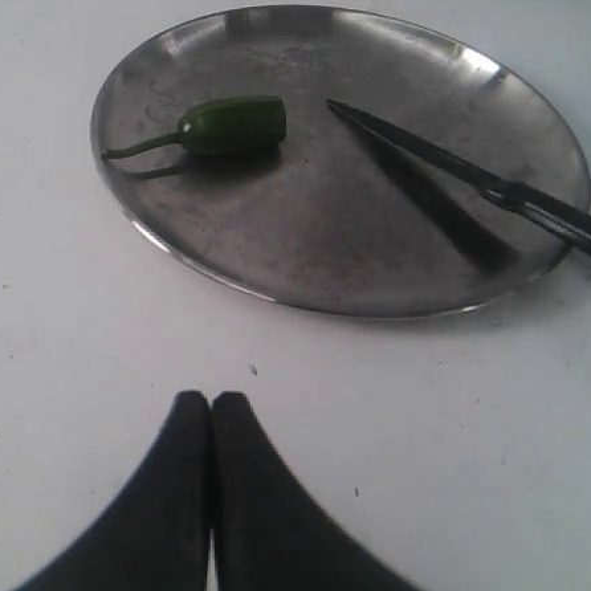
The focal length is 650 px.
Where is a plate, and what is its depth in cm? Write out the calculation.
Pixel: (337, 243)
Edge pixels: (90, 121), (590, 201)
Size in pixels = sqrt((590 - 90)^2 + (201 - 121)^2) = 506 px
True size ≈ 25.3 cm
Distance from the camera = focal length * true size / size in pixels = 650 * 25.3 / 506 = 32.5 cm
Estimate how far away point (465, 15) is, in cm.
46.0
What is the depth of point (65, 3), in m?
0.447
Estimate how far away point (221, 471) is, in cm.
8.9
